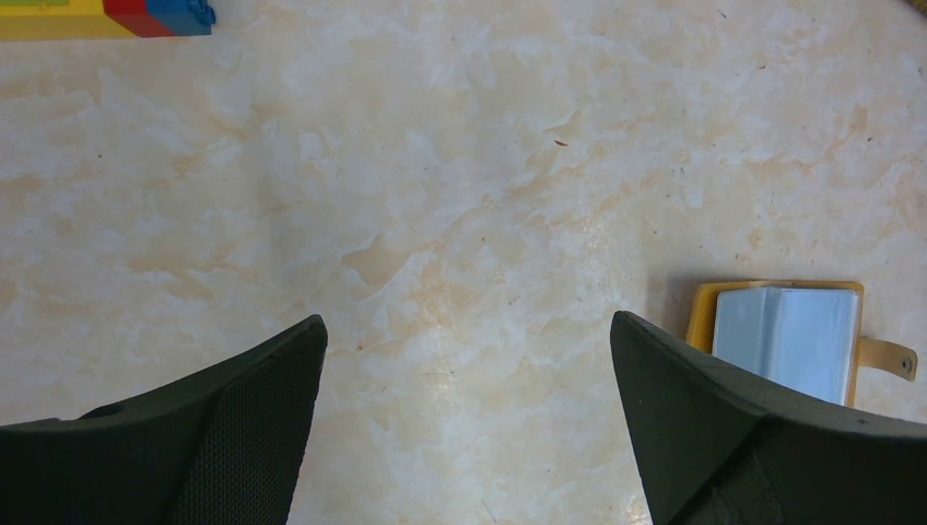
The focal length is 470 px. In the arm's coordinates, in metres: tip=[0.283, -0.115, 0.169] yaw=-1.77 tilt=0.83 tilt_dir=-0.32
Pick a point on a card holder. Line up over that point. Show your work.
Card holder: pixel (781, 334)
Going straight down, the gripper lands at: (439, 281)
Error right in the image ≈ 0.239 m
Error up in the image ≈ -0.037 m
Image right, in the arm's axes = (cos(yaw), sin(yaw)) = (cos(-1.77), sin(-1.77)) = (-0.198, -0.980)
Image up, in the arm's axes = (-sin(yaw), cos(yaw)) = (0.980, -0.198)
Move = error right × image right + error up × image up = 0.239 × (-0.198, -0.980) + (-0.037) × (0.980, -0.198) = (-0.084, -0.227) m
Target = tip + move = (0.283, -0.115) + (-0.084, -0.227) = (0.199, -0.342) m
Length of the move = √((-0.084)² + (-0.227)²) = 0.242 m
Already lined up (within 0.02 m)? 0.242 ≥ 0.02, so no
